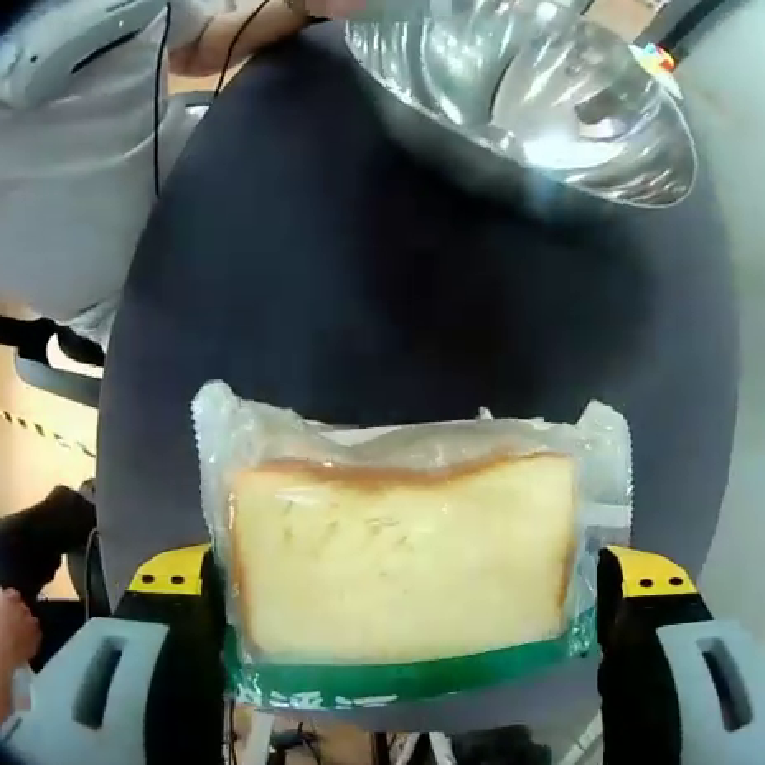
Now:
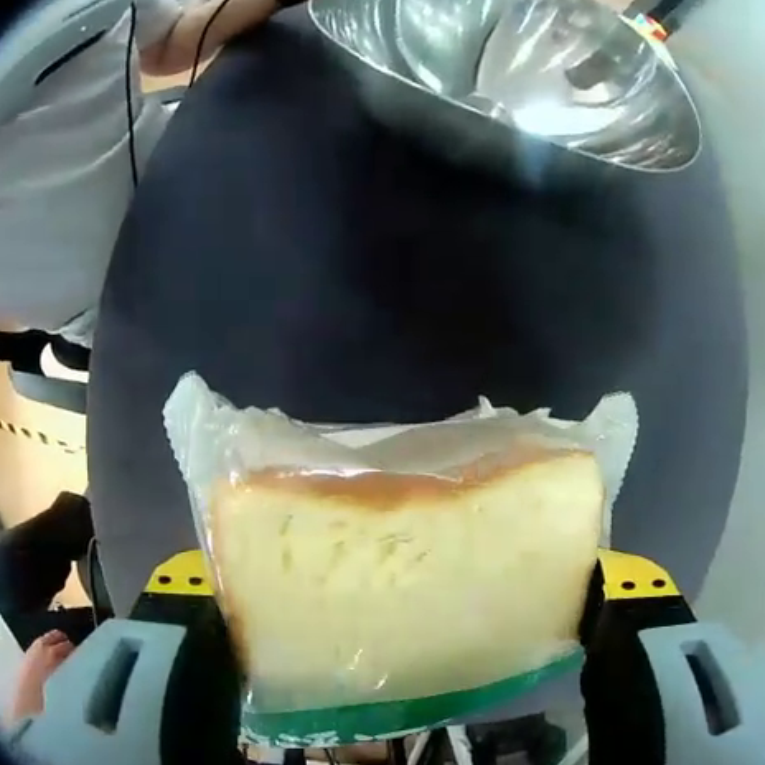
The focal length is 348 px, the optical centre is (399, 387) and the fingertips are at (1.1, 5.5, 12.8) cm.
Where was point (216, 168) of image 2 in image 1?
[241, 176]
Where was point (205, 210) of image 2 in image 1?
[229, 215]
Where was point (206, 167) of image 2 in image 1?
[232, 174]
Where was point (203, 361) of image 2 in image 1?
[222, 361]
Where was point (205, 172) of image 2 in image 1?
[230, 178]
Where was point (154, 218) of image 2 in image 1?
[178, 219]
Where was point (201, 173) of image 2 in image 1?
[227, 180]
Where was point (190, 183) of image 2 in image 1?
[214, 188]
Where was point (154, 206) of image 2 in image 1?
[179, 207]
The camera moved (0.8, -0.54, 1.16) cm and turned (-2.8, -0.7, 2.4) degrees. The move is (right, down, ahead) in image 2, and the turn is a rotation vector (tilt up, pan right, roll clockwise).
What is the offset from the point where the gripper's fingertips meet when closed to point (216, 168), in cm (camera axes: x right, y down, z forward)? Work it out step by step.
Same point in image 1: (241, 176)
Lens distortion: too large to triangulate
Estimated depth: about 18.0 cm
Right of the camera: about -12.5 cm
Down from the camera: about -15.0 cm
From the fingertips = (right, down, depth) - fingertips = (-12.5, -15.0, 18.0) - (1.1, 5.5, 12.8) = (-13.6, -20.5, 5.2) cm
Between the fingers? no
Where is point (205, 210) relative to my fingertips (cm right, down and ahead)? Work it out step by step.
Same point in image 1: (229, 215)
Lens distortion: too large to triangulate
Estimated depth: about 18.0 cm
Right of the camera: about -12.7 cm
Down from the camera: about -11.6 cm
From the fingertips = (right, down, depth) - fingertips = (-12.7, -11.6, 18.0) - (1.1, 5.5, 12.8) = (-13.8, -17.1, 5.2) cm
Between the fingers? no
